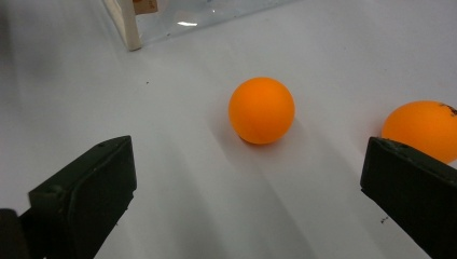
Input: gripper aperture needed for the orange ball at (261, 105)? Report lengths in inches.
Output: 1.5 in
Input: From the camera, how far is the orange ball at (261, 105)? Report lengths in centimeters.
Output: 12.6 cm
